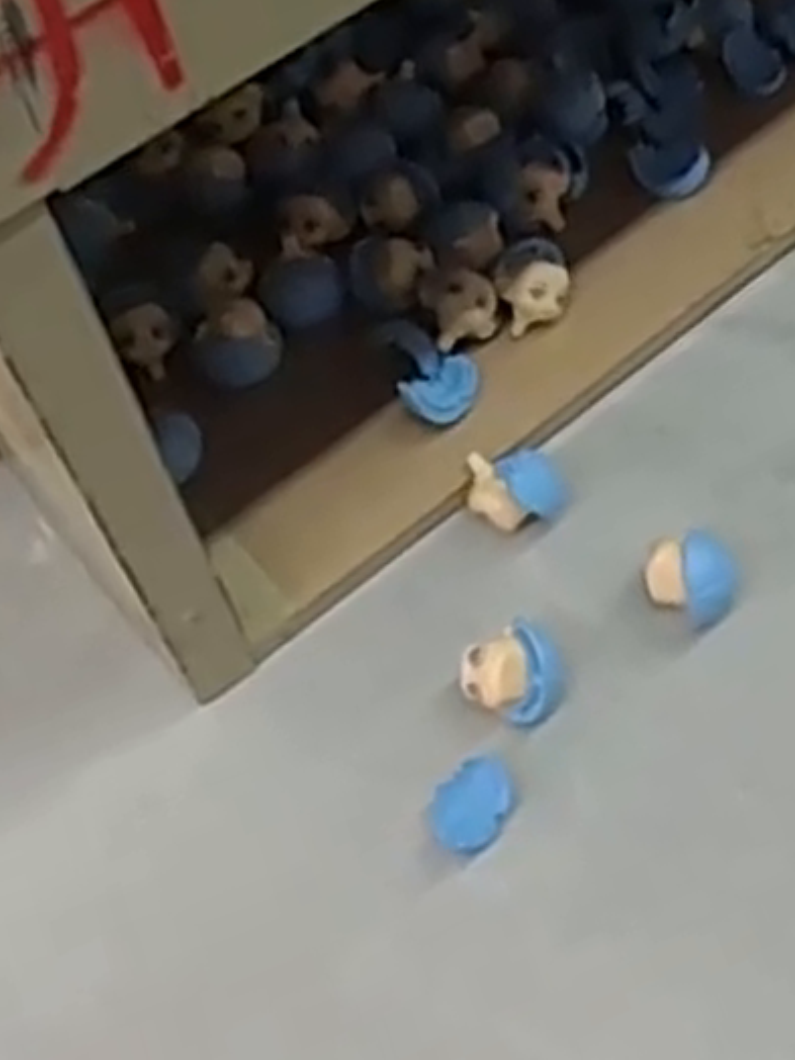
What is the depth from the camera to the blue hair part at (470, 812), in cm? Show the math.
Opposite edges: (471, 757), (470, 856)
True span parallel to the image plane ≈ 2.7 cm
Apparent span = √((471 - 470)² + (856 - 757)²) = 99 px
Focal length ≈ 1520 px
Depth = focal length · true span / apparent span = 1520 · 2.7 / 99 = 41.5 cm
